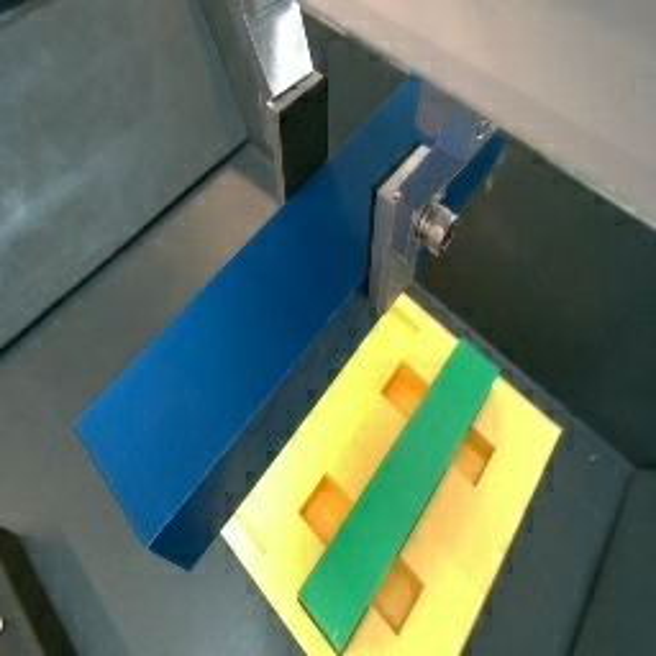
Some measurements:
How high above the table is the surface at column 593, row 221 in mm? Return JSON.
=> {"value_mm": 157}
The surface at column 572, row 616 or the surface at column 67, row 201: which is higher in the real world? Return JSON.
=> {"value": "surface at column 67, row 201"}
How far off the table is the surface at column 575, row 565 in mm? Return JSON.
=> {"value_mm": 0}
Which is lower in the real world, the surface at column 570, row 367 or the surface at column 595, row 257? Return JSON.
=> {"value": "surface at column 570, row 367"}
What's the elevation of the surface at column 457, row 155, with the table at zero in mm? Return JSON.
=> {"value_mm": 286}
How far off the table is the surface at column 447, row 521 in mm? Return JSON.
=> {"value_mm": 52}
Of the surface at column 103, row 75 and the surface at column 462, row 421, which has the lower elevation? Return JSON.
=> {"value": "surface at column 462, row 421"}
